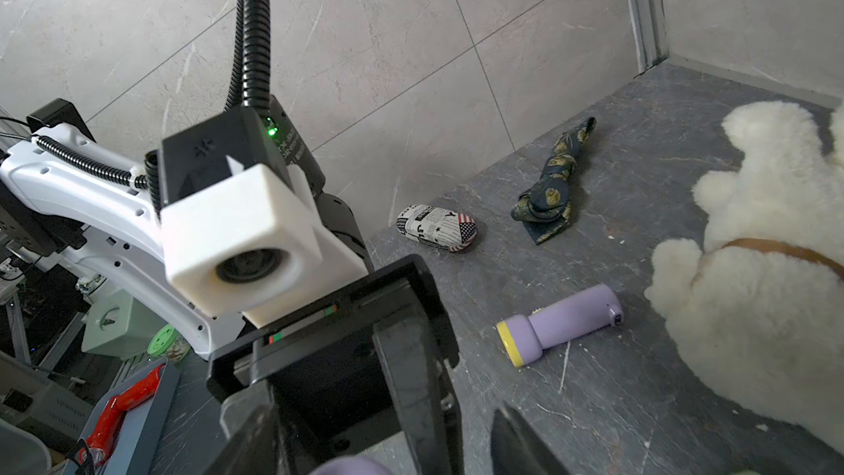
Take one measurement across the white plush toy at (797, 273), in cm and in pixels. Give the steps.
Actual span ≈ 22.7 cm
Opposite edges: (797, 105), (797, 423)
Apparent span = 423 - 105 = 318 px
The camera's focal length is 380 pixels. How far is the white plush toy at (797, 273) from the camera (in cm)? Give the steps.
Depth = focal length · actual span / apparent span = 380 · 22.7 / 318 = 27.1 cm
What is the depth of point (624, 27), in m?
0.683
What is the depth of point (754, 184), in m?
0.298
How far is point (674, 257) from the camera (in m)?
0.305
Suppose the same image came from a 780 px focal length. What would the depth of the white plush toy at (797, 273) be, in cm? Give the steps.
Depth = focal length · actual span / apparent span = 780 · 22.7 / 318 = 55.7 cm
